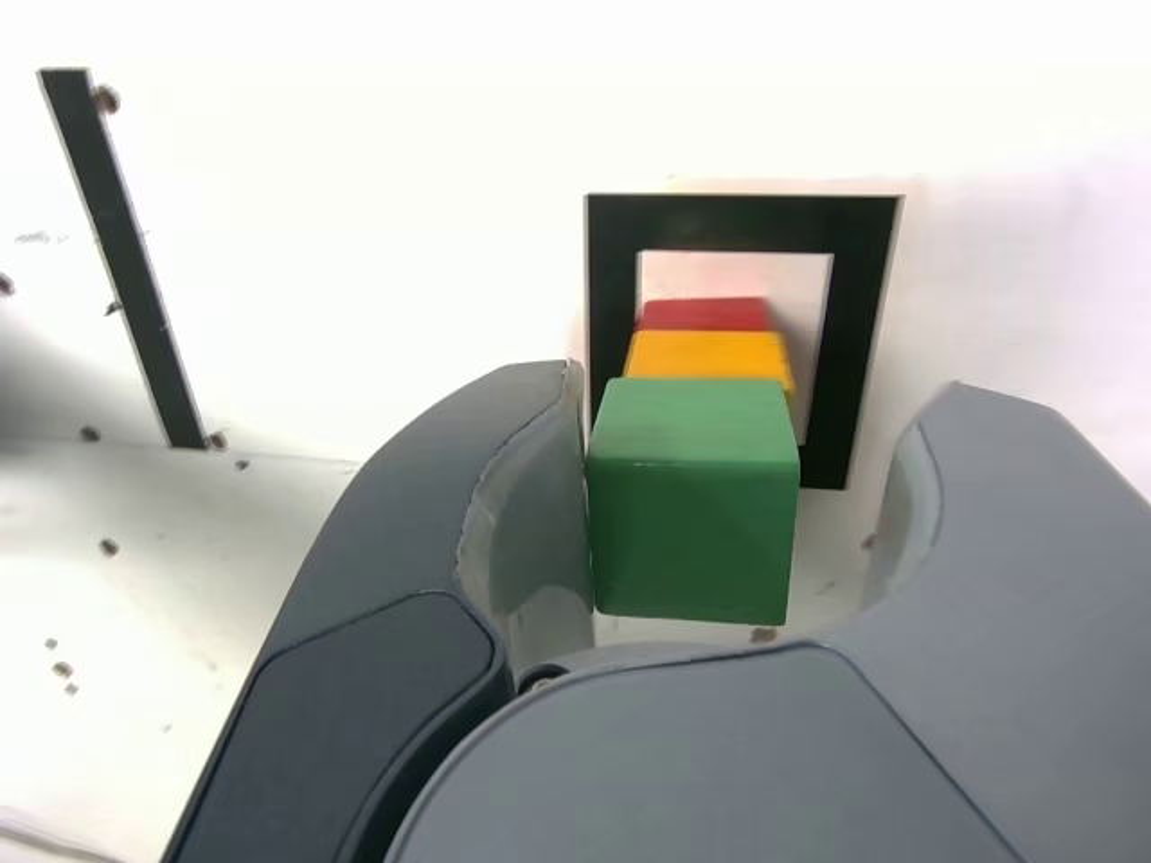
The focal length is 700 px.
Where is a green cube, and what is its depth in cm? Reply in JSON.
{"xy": [693, 459], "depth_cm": 12.3}
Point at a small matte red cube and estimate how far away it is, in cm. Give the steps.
Position in the image: (709, 313)
Edges: (641, 313), (768, 313)
Apparent size = 768 - 641 = 127 px
Physical size ≈ 4.1 cm
Depth = focal length · physical size / apparent size = 700 · 4.1 / 127 = 22.6 cm
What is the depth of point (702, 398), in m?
0.143
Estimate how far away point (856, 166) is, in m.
0.210
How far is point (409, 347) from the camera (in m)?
0.266
